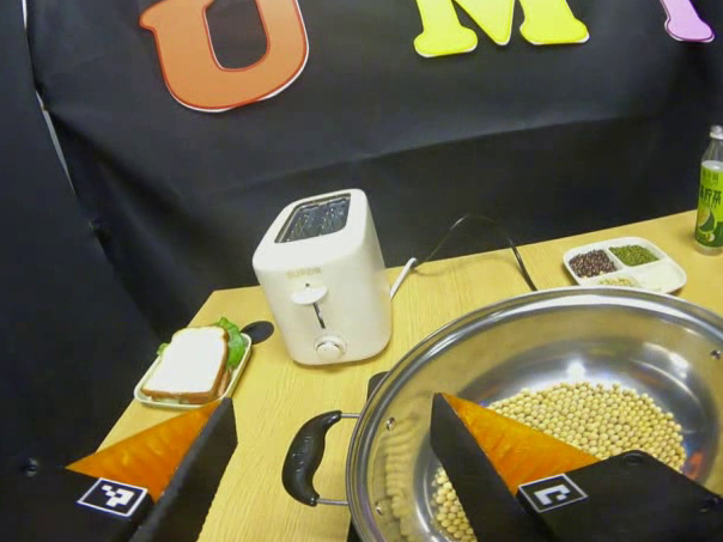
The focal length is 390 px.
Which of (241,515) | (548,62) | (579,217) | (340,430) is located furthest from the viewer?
(579,217)

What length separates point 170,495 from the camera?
73 millimetres

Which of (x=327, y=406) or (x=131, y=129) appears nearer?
(x=327, y=406)

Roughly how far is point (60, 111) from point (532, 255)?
2.866 ft

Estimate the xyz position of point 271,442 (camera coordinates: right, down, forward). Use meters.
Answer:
(-0.081, 0.183, 0.319)

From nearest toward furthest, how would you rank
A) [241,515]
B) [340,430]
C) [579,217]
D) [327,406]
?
[241,515] < [340,430] < [327,406] < [579,217]

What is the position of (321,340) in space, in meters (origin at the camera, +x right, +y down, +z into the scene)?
(-0.041, 0.082, 0.388)

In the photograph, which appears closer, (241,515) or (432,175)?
(241,515)

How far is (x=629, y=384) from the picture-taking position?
22.1cm

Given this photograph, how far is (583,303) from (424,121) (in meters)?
0.439

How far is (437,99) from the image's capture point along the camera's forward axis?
0.540 metres

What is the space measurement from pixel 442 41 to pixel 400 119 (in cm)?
16.8

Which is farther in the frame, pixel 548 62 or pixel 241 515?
pixel 548 62

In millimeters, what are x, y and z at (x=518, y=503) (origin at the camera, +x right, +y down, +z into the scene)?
(39, 65, 71)

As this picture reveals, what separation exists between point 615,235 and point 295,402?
541 millimetres

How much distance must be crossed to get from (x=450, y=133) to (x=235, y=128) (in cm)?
34.7

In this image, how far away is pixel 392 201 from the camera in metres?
0.614

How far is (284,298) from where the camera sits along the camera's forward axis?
363 mm

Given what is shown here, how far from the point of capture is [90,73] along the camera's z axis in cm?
46.8

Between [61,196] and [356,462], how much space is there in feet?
2.307

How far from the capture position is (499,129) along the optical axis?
562mm

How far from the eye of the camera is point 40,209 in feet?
1.613

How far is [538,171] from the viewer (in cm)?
59.3
